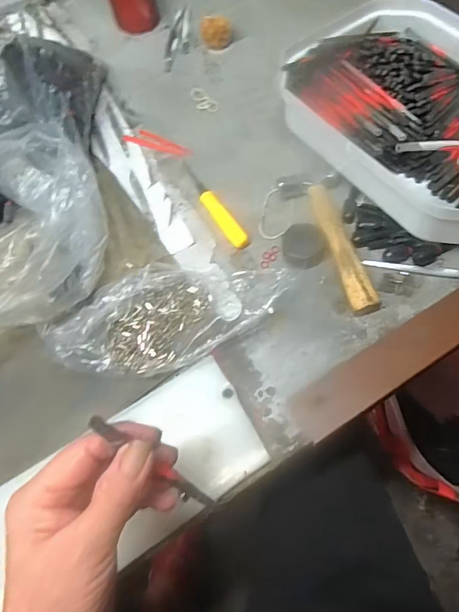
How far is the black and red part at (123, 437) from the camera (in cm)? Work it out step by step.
Edges: (89, 418), (214, 507)
Actual size across the view ≈ 8.3 cm
Size in the image = √((214 − 89)² + (507 − 418)²) = 153 px
Focal length ≈ 460 px
Depth = focal length × actual size ÷ size in the image = 460 × 8.3 ÷ 153 = 25.0 cm
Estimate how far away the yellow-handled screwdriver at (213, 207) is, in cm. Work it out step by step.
Edges: (185, 166), (248, 244)
Actual size across the view ≈ 10.0 cm
Size in the image = √((248 − 185)² + (244 − 166)²) = 100 px
Depth = focal length × actual size ÷ size in the image = 460 × 10.0 ÷ 100 = 46.0 cm
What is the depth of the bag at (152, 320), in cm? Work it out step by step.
Edges: (87, 371), (284, 267)
Actual size across the view ≈ 18.7 cm
Size in the image = √((284 − 87)² + (371 − 267)²) = 223 px
Depth = focal length × actual size ÷ size in the image = 460 × 18.7 ÷ 223 = 38.6 cm
